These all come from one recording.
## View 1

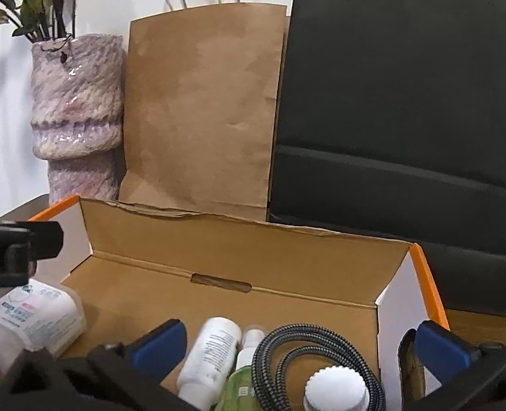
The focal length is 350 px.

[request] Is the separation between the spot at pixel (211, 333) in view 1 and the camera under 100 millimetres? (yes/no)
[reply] no
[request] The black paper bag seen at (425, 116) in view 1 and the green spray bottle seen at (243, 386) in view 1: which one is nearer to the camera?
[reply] green spray bottle
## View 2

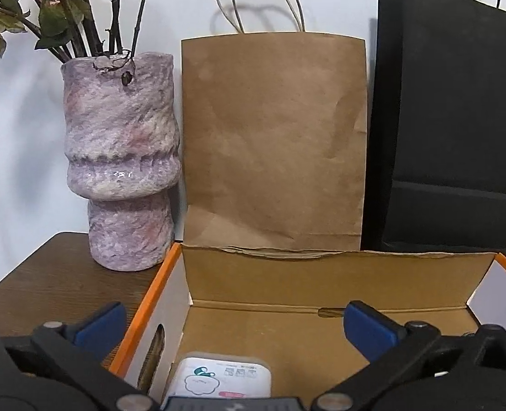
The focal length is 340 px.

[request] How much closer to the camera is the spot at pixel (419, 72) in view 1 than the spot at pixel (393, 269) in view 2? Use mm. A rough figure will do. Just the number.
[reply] 54
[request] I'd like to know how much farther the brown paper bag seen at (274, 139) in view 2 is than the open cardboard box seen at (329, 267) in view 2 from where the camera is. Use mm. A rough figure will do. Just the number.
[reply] 53
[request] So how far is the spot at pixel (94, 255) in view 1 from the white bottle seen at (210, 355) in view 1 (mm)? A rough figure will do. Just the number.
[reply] 215
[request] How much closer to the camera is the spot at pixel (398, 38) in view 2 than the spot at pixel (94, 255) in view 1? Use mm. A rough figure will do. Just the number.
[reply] 75
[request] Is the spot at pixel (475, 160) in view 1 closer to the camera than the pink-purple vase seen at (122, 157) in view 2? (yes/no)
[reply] yes
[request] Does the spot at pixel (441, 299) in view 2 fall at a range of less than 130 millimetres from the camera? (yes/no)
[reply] no
